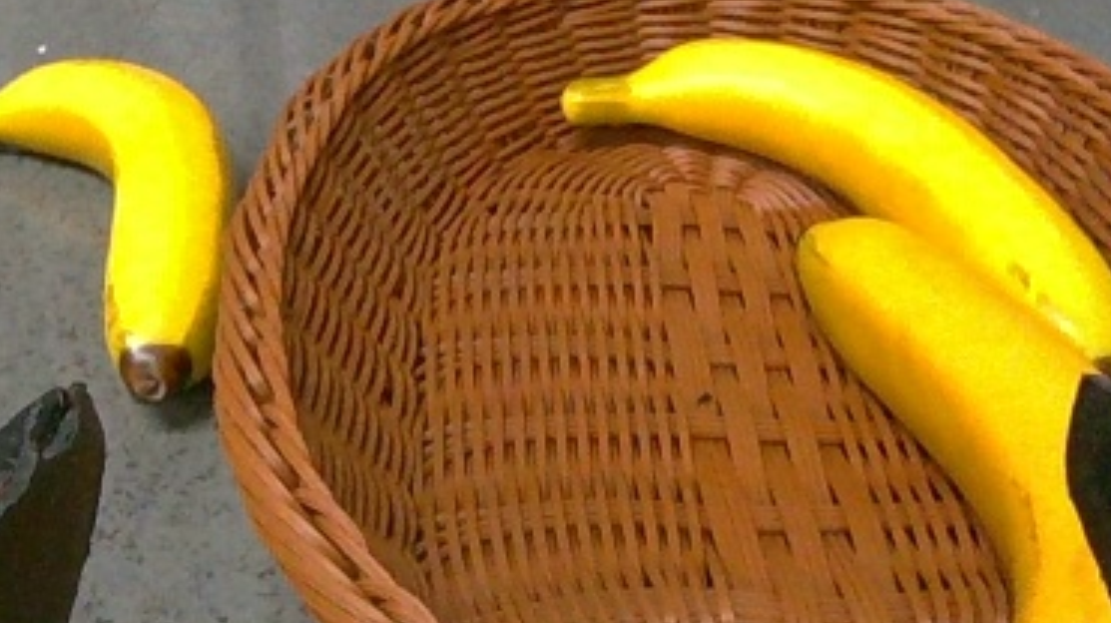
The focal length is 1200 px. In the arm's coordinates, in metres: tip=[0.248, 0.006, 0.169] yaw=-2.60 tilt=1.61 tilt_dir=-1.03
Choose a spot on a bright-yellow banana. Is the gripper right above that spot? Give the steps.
Bright-yellow banana: pixel (831, 115)
Spot straight below the gripper: below the image
Offset right in the image ≈ 0.112 m
Offset up in the image ≈ 0.265 m
Image right, in the arm's axes = (cos(yaw), sin(yaw)) = (cos(-2.60), sin(-2.60)) = (-0.857, -0.516)
Image up, in the arm's axes = (-sin(yaw), cos(yaw)) = (0.516, -0.857)
Move = offset right × image right + offset up × image up = 0.112 × (-0.857, -0.516) + 0.265 × (0.516, -0.857) = (0.041, -0.285) m
Target = tip + move = (0.248, 0.006) + (0.041, -0.285) = (0.289, -0.279) m
Distance to move = √(0.041² + (-0.285)²) = 0.288 m
Lined up (within 0.02 m)? 0.288 ≥ 0.02, so no
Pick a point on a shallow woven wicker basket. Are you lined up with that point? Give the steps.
Shallow woven wicker basket: pixel (558, 459)
Spot straight below the gripper: below the image
Offset right in the image ≈ 0.016 m
Offset up in the image ≈ 0.148 m
Image right, in the arm's axes = (cos(yaw), sin(yaw)) = (cos(-2.60), sin(-2.60)) = (-0.857, -0.516)
Image up, in the arm's axes = (-sin(yaw), cos(yaw)) = (0.516, -0.857)
Move = offset right × image right + offset up × image up = 0.016 × (-0.857, -0.516) + 0.148 × (0.516, -0.857) = (0.063, -0.135) m
Target = tip + move = (0.248, 0.006) + (0.063, -0.135) = (0.311, -0.129) m
Distance to move = √(0.063² + (-0.135)²) = 0.149 m
Lined up (within 0.02 m)? 0.149 ≥ 0.02, so no
